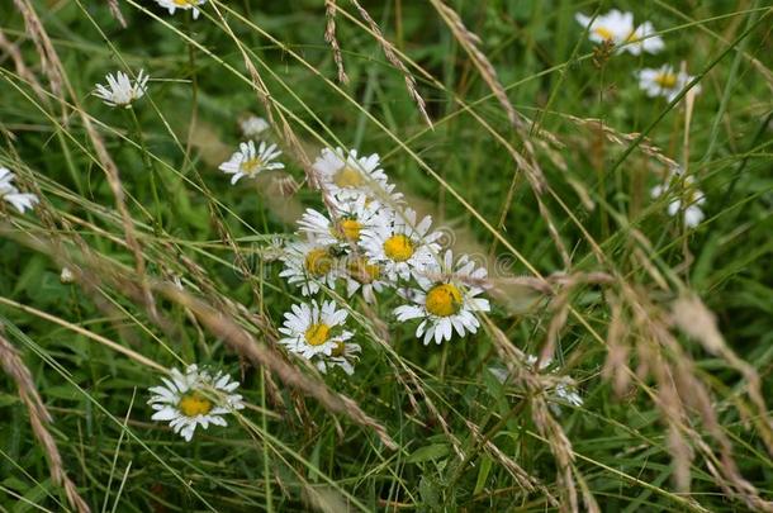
[request] Find the distance between the white daisy flower at (194, 400) and the camera. In centimeters, please.
[reply] 77.9 cm
[request] nearer the camera? the spot at pixel (41, 139) or the spot at pixel (347, 270)
[reply] The spot at pixel (347, 270)
[request] Find the distance between the spot at pixel (33, 295) and the camera. In centimeters, please.
[reply] 91.0 cm
[request] What's the 3D distance the white daisy flower at (194, 400) to the spot at pixel (357, 241), in centimeters?
[reply] 10.7 cm
[request] The spot at pixel (357, 241) is how far from the camera, in centimeters?
[reply] 79.7 cm
[request] Quick check: how far is the spot at pixel (41, 139) from the spot at pixel (33, 295), in centimeters?
[reply] 16.4 cm
